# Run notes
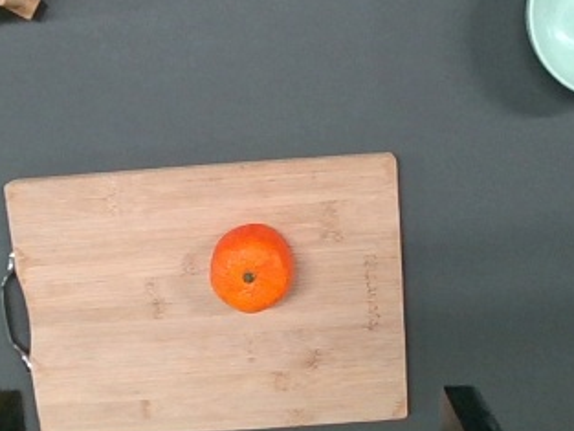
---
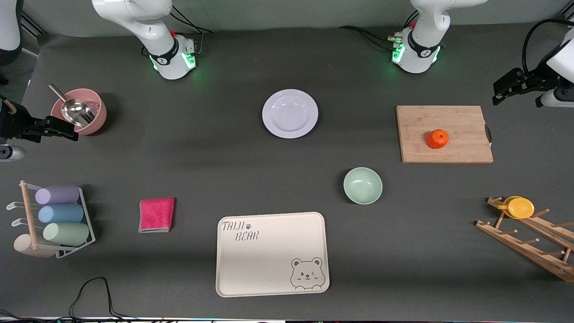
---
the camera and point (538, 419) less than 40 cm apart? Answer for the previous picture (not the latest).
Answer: no
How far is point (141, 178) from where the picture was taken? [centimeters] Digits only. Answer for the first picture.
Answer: 59.5
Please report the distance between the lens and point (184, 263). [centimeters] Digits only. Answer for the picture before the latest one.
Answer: 61.2
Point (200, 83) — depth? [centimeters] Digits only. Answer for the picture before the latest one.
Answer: 58.8
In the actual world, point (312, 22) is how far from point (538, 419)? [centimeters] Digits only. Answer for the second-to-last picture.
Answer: 41.0
